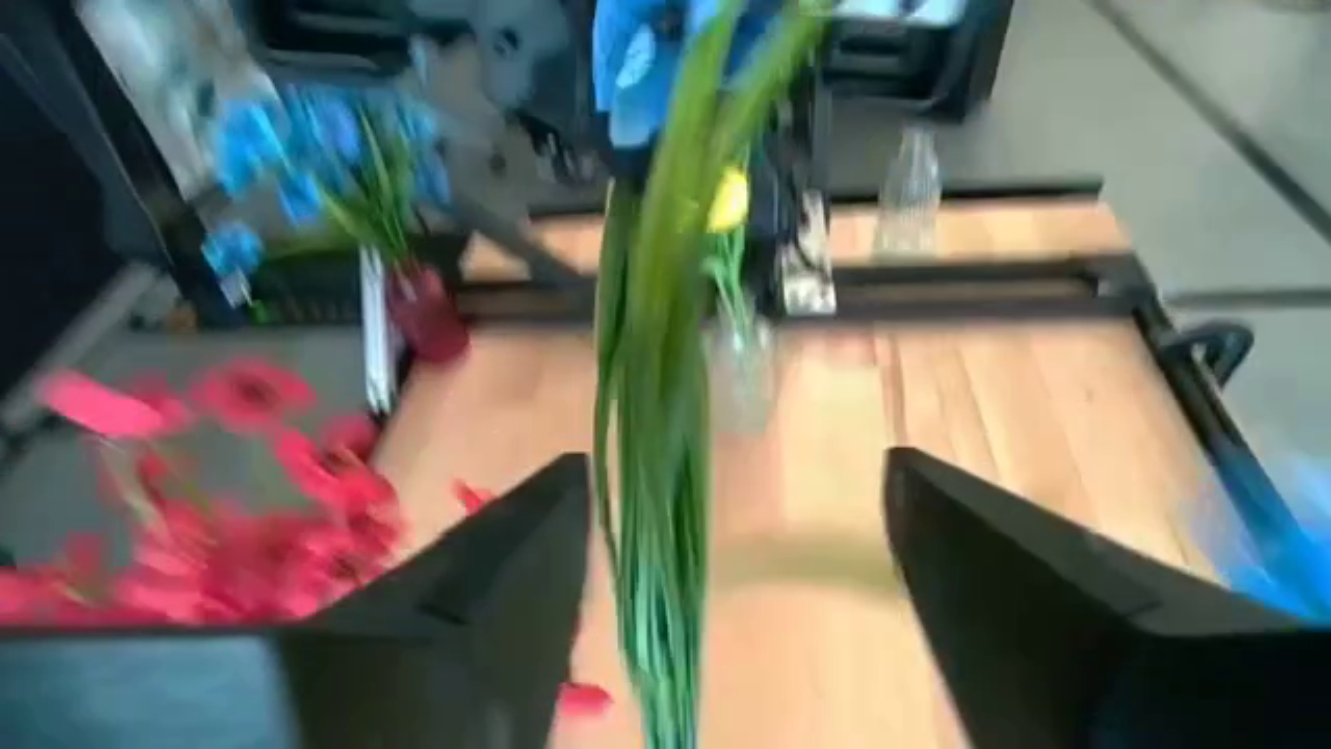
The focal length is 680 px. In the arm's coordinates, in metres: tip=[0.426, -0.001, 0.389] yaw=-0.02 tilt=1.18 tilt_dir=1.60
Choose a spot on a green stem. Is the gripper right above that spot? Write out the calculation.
Green stem: pixel (676, 417)
Where the gripper would land: below the image
Gap right in the image: about -0.008 m
Gap up in the image: about 0.024 m
Image right, in the arm's axes = (cos(yaw), sin(yaw)) = (cos(-0.02), sin(-0.02)) = (1.000, -0.020)
Image up, in the arm's axes = (-sin(yaw), cos(yaw)) = (0.020, 1.000)
Move = gap right * image right + gap up * image up = -0.008 * (1.000, -0.020) + 0.024 * (0.020, 1.000) = (-0.008, 0.024) m
New position = tip + move = (0.426, -0.001) + (-0.008, 0.024) = (0.418, 0.023) m
Distance to move = sqrt((-0.008)^2 + 0.024^2) = 0.025 m
Lined up (within 0.02 m)? 0.025 >= 0.02, so no
